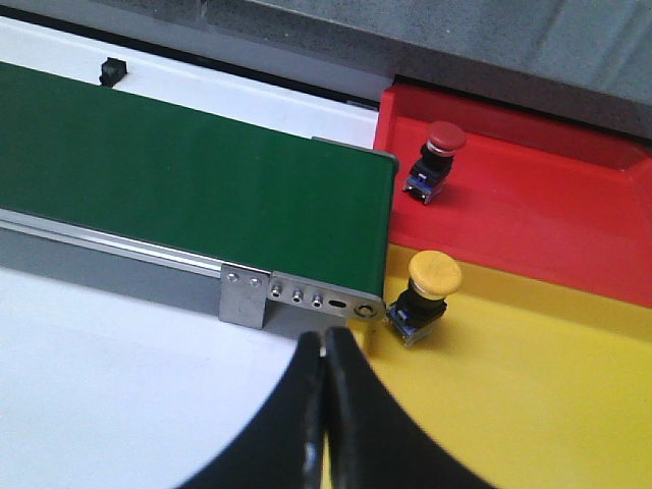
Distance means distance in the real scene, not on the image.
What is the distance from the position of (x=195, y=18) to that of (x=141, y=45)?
0.294 feet

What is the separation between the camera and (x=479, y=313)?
426 mm

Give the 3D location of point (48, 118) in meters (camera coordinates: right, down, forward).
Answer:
(-0.214, -0.089, 0.395)

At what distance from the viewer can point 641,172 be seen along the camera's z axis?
0.576 metres

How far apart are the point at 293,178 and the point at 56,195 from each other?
0.552ft

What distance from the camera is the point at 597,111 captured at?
0.545 meters

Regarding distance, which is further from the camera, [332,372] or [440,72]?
[440,72]

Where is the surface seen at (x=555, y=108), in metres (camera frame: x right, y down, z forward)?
(0.254, -0.136, 0.553)

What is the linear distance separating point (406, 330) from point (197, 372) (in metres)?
0.156

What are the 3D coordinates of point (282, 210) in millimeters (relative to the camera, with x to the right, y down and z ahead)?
(-30, -17, 373)

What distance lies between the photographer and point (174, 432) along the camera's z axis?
1.060ft

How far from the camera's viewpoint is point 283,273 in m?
0.335

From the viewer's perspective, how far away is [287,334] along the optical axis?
0.386 meters

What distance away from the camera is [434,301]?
1.165 ft

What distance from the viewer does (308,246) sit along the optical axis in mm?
355

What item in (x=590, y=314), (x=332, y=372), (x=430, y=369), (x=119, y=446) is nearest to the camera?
(x=332, y=372)

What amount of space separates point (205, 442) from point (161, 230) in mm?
141

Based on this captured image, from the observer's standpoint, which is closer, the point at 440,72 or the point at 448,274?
the point at 448,274

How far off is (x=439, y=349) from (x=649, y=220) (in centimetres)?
30.9

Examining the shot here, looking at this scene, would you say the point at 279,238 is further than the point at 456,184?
No

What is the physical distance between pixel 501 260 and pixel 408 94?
0.245m

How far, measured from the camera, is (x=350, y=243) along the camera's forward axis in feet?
1.191

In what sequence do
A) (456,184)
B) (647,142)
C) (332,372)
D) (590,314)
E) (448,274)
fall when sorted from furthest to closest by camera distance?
(647,142), (456,184), (590,314), (448,274), (332,372)
